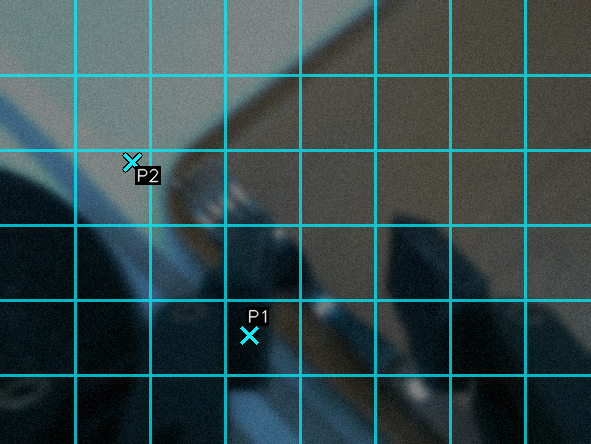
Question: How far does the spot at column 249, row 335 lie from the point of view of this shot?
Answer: 76mm

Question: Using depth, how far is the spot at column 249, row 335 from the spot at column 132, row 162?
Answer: 138mm

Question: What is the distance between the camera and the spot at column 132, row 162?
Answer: 186mm

